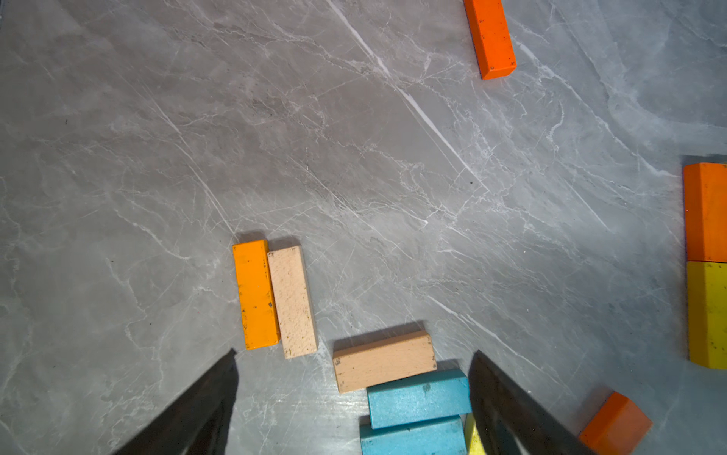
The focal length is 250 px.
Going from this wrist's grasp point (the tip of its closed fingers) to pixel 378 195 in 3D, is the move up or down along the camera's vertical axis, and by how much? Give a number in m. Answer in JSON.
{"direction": "up", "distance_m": 0.076}

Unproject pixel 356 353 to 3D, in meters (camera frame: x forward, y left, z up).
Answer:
(0.223, -0.001, -0.107)

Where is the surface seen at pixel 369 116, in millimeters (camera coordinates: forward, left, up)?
(255, -14, 101)

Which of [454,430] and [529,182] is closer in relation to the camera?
[454,430]

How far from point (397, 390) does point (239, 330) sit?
15.1 cm

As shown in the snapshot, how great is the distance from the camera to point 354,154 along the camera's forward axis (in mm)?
252

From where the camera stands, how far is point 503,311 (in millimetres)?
243

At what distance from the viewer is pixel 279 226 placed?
244mm

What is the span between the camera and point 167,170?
246mm

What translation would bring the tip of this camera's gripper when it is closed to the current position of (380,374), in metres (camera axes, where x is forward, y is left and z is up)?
(0.127, -0.022, -0.072)

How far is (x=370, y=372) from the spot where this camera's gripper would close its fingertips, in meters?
0.146

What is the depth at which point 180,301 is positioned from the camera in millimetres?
236

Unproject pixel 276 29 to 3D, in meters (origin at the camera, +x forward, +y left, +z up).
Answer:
(0.260, 0.080, 0.186)

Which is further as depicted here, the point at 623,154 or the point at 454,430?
the point at 623,154

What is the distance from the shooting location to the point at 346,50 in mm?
260

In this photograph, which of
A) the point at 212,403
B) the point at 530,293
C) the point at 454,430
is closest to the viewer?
the point at 212,403

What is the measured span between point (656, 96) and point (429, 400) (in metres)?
0.369

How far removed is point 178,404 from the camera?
0.224ft

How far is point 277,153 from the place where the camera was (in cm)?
25.0

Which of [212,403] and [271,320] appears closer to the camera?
[212,403]

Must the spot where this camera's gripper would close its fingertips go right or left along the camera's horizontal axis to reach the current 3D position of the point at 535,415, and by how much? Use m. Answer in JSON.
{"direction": "right", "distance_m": 0.047}

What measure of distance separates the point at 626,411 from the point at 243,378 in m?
0.345

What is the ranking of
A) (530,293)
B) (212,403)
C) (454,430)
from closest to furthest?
(212,403), (454,430), (530,293)

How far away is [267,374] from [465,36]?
36.9 centimetres

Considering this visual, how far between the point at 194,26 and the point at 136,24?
0.192ft

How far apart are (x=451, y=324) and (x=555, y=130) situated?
212 mm

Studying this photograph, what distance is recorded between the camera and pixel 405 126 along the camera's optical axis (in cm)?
25.5
